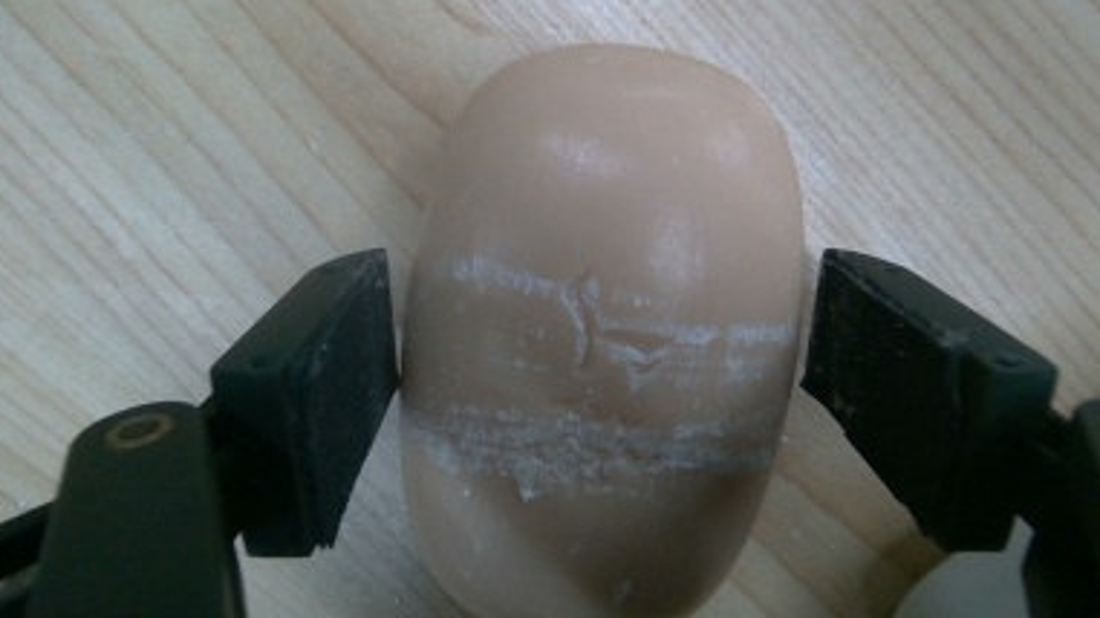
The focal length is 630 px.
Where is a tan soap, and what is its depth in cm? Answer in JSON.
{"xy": [601, 339], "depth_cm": 7.6}
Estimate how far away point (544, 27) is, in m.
0.10
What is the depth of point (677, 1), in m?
0.10
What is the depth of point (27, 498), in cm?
11.7
